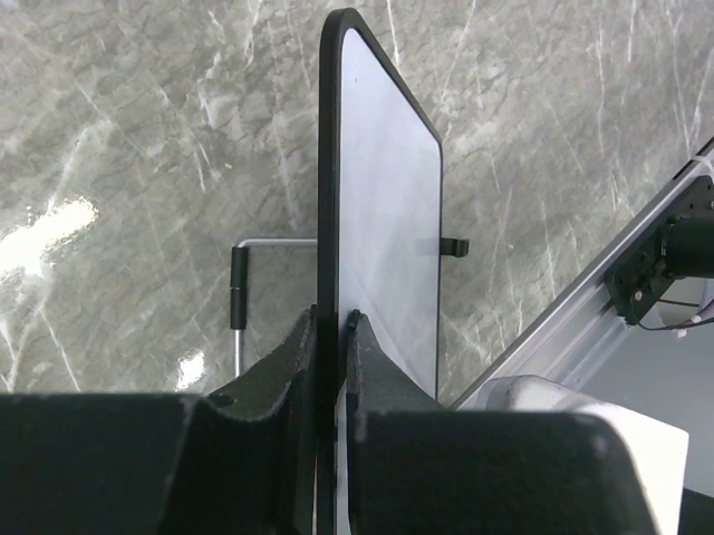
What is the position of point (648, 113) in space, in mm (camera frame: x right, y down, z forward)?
(308, -165, 454)

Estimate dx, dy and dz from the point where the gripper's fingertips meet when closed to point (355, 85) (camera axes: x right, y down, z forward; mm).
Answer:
(6, -81, 0)

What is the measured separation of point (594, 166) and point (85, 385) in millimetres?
458

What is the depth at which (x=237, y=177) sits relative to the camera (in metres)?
0.280

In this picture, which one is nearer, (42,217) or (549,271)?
(42,217)

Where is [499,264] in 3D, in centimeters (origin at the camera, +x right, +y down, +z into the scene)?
(12.5, -0.5, 37.8)

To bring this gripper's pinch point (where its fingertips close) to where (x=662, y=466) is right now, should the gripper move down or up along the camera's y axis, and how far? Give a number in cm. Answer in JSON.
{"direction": "down", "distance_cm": 2.8}

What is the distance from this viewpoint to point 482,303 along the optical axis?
37.3 cm

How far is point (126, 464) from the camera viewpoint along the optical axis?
0.102 ft

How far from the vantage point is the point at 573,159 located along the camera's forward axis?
41.0cm

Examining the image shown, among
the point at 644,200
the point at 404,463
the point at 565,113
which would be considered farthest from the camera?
the point at 644,200

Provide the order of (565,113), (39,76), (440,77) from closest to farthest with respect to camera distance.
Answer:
(39,76) < (440,77) < (565,113)

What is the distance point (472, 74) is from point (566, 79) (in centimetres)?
11.0

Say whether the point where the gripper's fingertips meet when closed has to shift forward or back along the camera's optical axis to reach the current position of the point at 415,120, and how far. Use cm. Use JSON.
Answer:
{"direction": "forward", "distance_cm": 9.1}

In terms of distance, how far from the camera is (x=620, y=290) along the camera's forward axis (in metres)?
0.432

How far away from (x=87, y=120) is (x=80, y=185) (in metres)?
0.037

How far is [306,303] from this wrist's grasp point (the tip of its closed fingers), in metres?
0.159

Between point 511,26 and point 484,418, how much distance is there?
418mm

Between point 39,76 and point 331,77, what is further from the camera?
point 39,76

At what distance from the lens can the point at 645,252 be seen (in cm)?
44.5

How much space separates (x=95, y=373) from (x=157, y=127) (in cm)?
15.0

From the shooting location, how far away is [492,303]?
37.8 centimetres

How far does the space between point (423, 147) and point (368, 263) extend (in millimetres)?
119

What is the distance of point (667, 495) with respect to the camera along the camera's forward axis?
0.321ft

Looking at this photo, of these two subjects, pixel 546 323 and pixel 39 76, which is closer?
pixel 39 76

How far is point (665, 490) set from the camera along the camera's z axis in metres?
0.098

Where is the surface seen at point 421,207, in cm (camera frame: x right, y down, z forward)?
(3.9, -3.7, 25.8)
